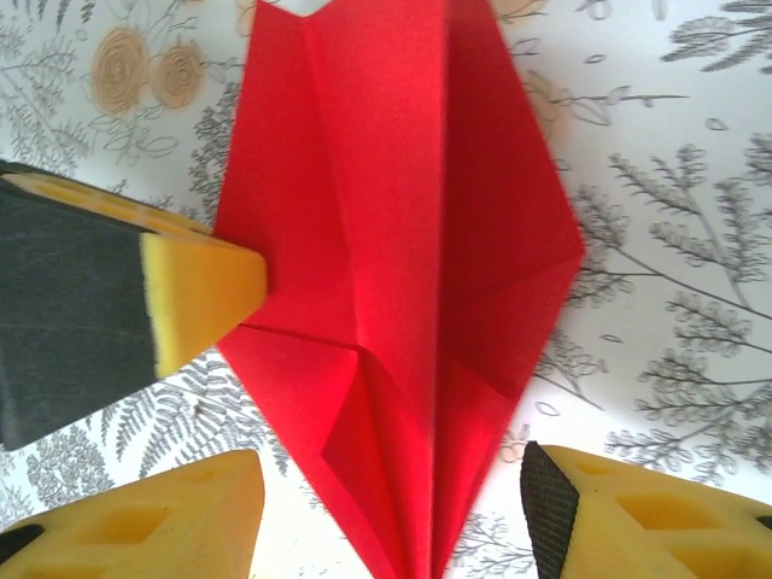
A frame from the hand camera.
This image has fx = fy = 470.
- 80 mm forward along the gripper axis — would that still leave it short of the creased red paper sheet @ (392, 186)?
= No
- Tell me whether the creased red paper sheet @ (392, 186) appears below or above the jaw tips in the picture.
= Above
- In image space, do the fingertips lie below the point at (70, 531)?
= No
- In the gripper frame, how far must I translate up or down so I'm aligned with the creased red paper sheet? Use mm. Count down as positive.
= -43
